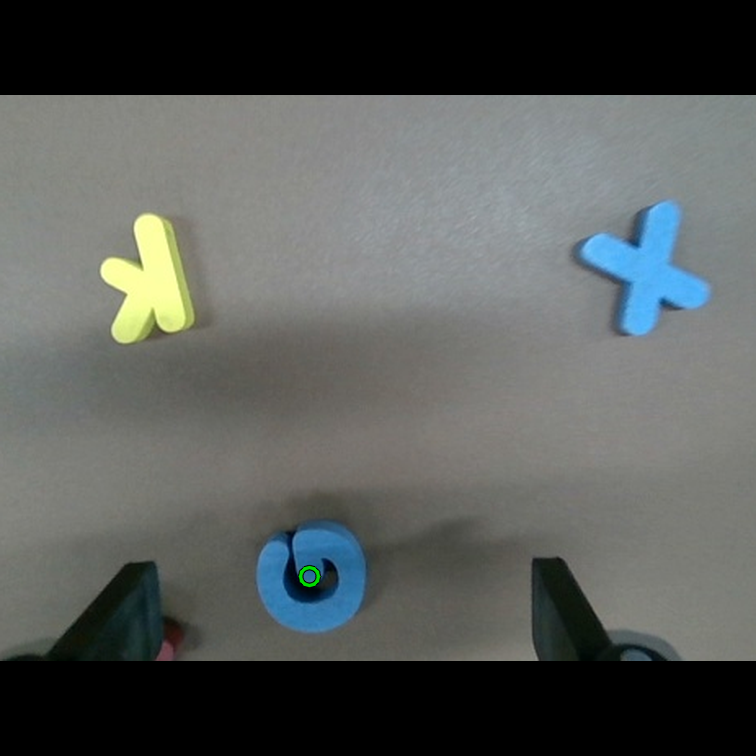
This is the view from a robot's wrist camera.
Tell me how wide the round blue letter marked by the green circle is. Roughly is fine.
Around 3 cm
